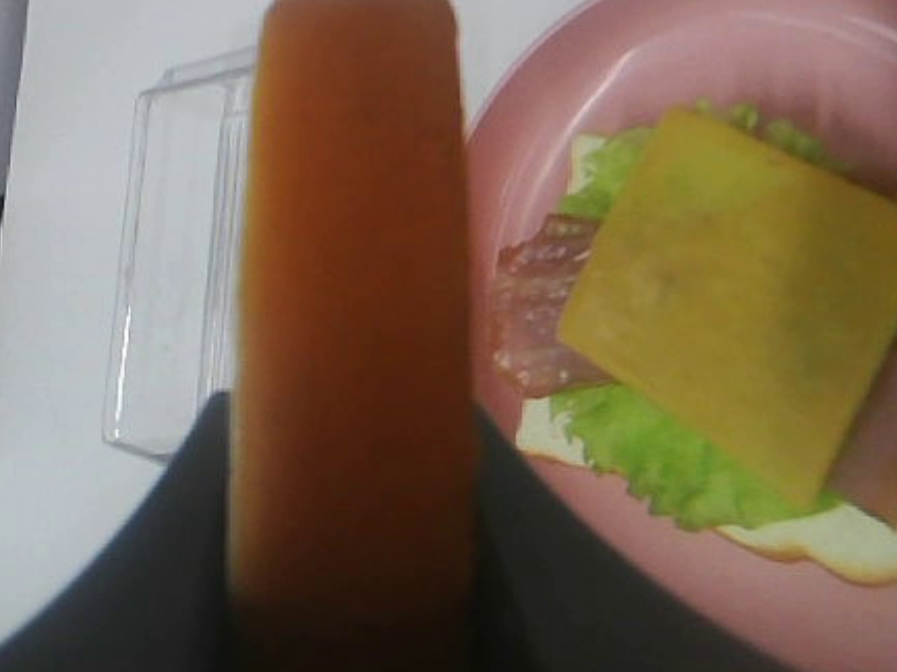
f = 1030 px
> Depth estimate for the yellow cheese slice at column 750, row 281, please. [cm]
Approximately 27.8 cm.
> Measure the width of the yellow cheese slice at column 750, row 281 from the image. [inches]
It measures about 3.4 in.
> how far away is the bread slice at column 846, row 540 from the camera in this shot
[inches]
About 10.1 in.
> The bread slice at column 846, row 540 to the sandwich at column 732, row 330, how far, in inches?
It comes to 2.2 in.
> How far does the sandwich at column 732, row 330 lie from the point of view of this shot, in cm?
That's 28.0 cm.
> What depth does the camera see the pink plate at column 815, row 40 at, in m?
Around 0.298 m.
